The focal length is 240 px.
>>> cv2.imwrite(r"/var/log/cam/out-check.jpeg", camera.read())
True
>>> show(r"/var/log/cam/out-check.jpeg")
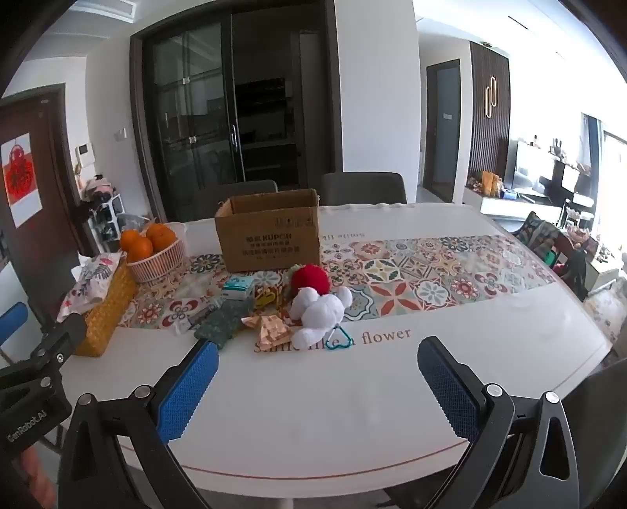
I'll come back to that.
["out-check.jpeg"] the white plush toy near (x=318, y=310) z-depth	39 cm.
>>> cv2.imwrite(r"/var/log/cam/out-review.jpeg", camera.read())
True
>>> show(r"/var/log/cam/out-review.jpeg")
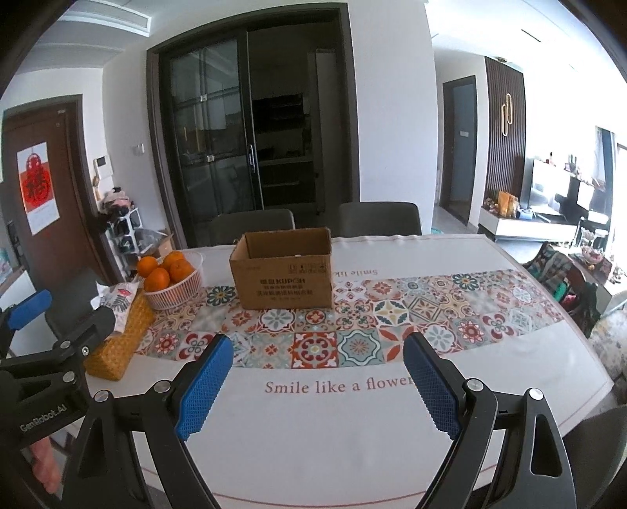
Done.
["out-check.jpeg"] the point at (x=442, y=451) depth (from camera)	22 cm.
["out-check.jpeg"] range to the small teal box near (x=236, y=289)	47 cm.
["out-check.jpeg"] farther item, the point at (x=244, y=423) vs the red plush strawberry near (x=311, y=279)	The red plush strawberry near (x=311, y=279).
